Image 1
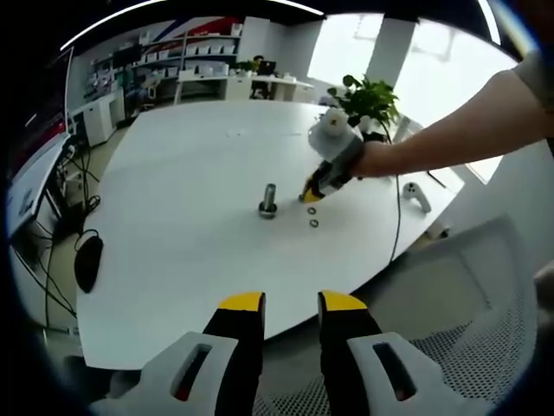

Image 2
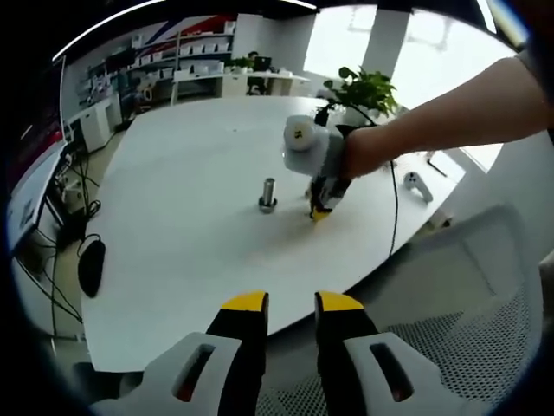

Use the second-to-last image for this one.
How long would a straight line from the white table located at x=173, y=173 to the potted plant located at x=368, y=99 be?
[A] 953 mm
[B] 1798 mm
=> A
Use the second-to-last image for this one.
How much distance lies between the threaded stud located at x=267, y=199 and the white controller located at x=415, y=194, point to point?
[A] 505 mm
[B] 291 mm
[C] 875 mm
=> A
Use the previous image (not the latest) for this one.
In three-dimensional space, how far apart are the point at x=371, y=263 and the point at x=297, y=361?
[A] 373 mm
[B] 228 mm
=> B
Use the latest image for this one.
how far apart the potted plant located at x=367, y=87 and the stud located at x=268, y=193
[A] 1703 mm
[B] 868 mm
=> B
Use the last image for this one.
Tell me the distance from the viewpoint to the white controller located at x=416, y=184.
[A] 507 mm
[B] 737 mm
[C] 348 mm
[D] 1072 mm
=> A
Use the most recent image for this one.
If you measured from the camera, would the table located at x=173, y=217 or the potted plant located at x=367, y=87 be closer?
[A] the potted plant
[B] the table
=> B
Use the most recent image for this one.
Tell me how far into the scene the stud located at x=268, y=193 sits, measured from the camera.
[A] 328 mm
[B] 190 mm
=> A
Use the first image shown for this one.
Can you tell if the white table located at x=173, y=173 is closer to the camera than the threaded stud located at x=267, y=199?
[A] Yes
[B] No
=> B
